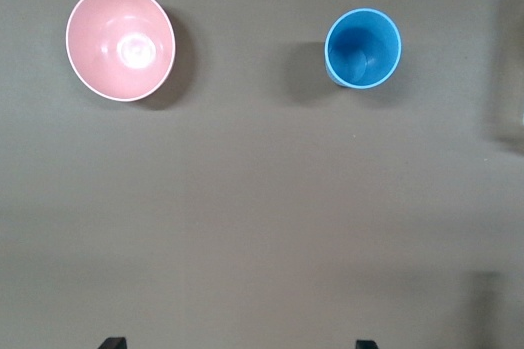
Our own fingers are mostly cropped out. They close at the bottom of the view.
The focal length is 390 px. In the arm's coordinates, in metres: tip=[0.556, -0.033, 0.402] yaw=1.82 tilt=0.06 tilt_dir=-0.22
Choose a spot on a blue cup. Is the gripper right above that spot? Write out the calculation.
Blue cup: pixel (364, 38)
Where the gripper would land: (268, 200)
Offset right in the picture ≈ 0.124 m
Offset up in the picture ≈ 0.211 m
Picture right, in the arm's axes = (cos(yaw), sin(yaw)) = (cos(1.82), sin(1.82)) = (-0.247, 0.969)
Picture up, in the arm's axes = (-sin(yaw), cos(yaw)) = (-0.969, -0.247)
Move = offset right * picture right + offset up * picture up = 0.124 * (-0.247, 0.969) + 0.211 * (-0.969, -0.247) = (-0.235, 0.068) m
Goal = tip + move = (0.556, -0.033) + (-0.235, 0.068) = (0.321, 0.035) m
Length of the move = sqrt((-0.235)^2 + 0.068^2) = 0.245 m
Lined up (within 0.02 m)? 0.245 >= 0.02, so no
